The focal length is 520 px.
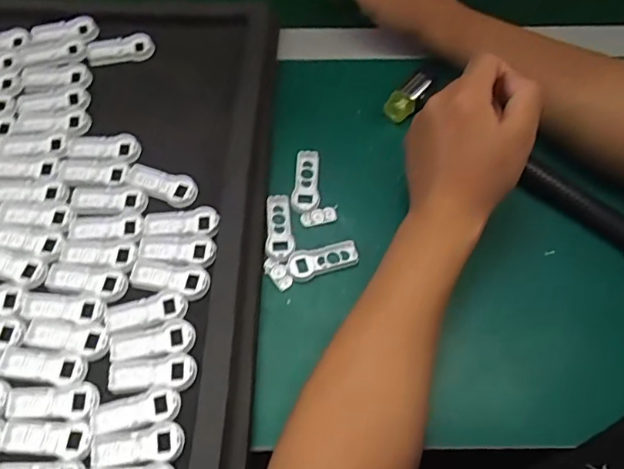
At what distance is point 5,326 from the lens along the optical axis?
0.364 meters

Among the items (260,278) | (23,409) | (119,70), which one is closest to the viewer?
(23,409)

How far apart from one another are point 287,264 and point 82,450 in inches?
7.44

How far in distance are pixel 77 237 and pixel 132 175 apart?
6.3 cm

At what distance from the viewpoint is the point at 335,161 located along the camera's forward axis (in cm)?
46.0

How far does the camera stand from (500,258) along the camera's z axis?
0.423 m

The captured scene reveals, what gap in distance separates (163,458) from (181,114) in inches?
10.57

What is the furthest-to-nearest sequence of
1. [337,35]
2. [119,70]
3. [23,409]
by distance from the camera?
[337,35] → [119,70] → [23,409]

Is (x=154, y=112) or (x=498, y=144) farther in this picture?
(x=154, y=112)

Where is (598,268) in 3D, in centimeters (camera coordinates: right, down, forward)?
(23.0, 2.8, 42.0)

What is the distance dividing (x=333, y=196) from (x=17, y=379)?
26.6 cm

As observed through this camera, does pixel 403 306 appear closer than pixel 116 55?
Yes

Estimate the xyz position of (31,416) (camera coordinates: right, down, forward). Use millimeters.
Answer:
(-182, 118, 340)

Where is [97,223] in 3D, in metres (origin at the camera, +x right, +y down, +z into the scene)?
(-0.162, -0.008, 0.396)

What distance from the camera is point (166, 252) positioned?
0.390 m

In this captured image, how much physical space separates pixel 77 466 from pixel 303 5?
41.9cm

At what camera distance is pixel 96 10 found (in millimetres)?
465

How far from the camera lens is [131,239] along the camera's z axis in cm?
39.0

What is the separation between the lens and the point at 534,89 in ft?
1.132

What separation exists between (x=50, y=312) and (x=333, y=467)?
8.72 inches

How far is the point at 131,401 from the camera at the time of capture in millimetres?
341

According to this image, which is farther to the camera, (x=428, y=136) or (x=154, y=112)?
(x=154, y=112)

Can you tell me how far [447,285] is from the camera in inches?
14.09
